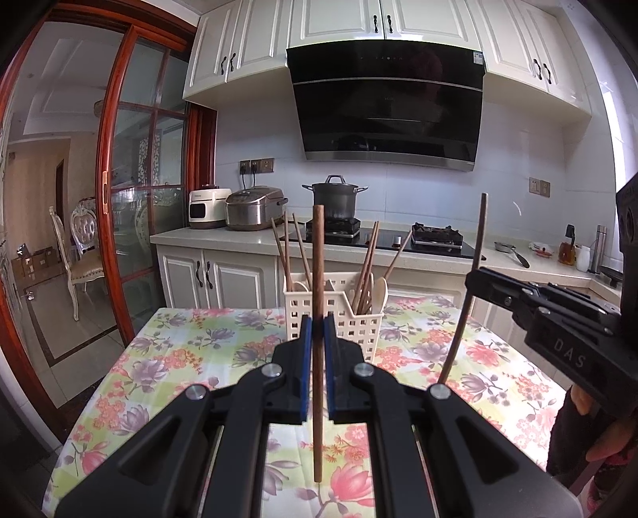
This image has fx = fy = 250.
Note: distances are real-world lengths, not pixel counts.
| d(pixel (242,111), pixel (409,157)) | 1124mm |
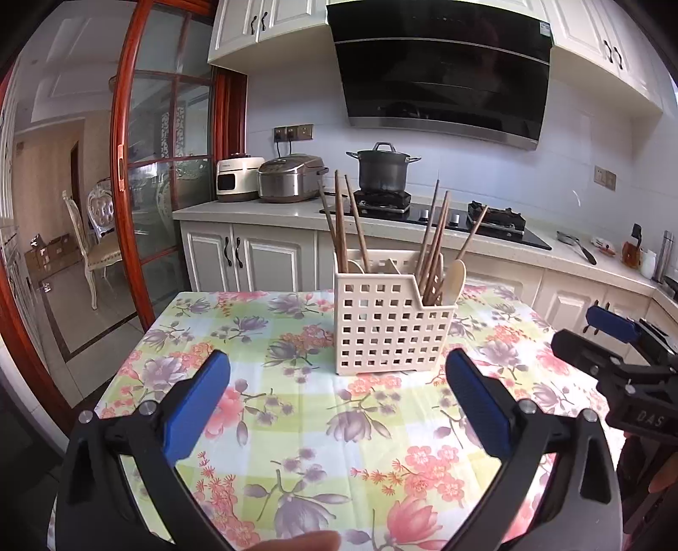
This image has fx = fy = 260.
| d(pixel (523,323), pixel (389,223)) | 474mm |
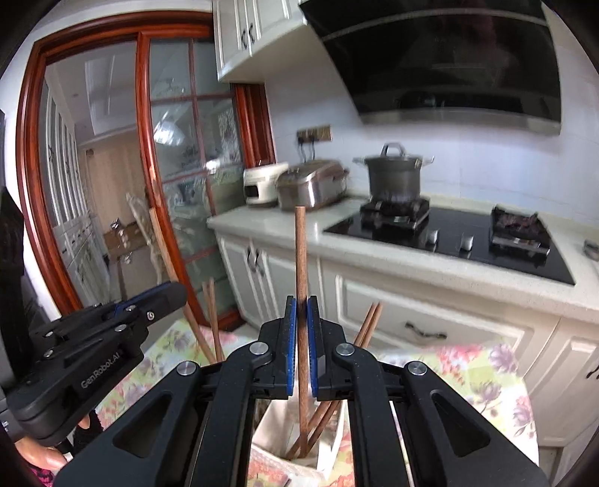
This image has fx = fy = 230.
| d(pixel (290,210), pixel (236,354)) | 992mm |
